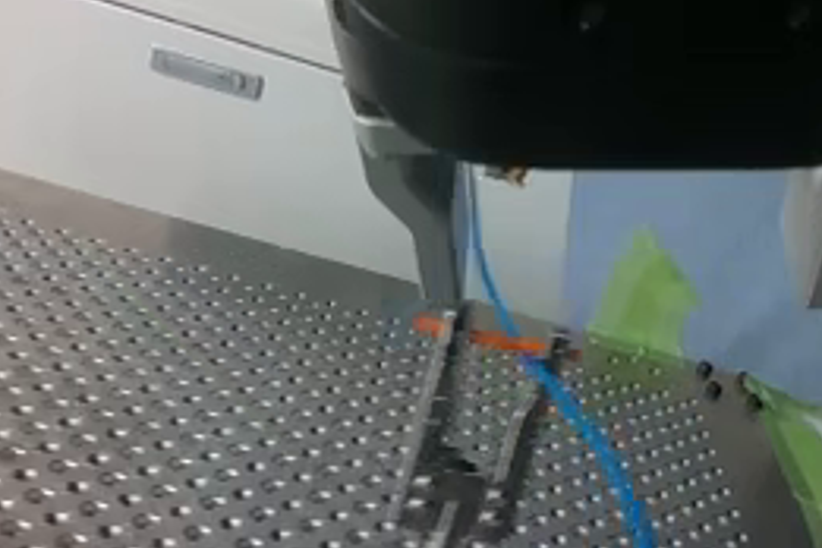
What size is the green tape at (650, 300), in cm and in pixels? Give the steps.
Physical size ~ 6.9 cm
Opposite edges: (634, 345), (670, 257)
Size in pixels = sqrt((670 - 634)**2 + (345 - 257)**2) = 95 px
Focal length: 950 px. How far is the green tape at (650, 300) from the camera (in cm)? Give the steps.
Depth = focal length * physical size / size in pixels = 950 * 6.9 / 95 = 69.0 cm
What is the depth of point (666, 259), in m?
0.674
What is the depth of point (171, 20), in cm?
102.5
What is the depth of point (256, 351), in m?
0.514
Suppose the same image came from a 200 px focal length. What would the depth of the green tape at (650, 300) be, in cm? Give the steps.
Depth = focal length * physical size / size in pixels = 200 * 6.9 / 95 = 14.5 cm
